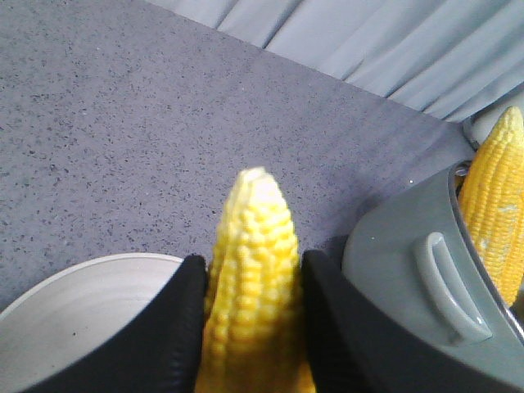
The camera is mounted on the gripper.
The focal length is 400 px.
**To centre the yellow corn cob at pixel (490,198) in a zoomed-in view, which direction should the view window pan, left or right?**
Right.

**If I poke the right side of the yellow corn cob at pixel (490,198), as seen in the image, does it move closer to the bright yellow husked cob at pixel (254,348)?**
Yes.

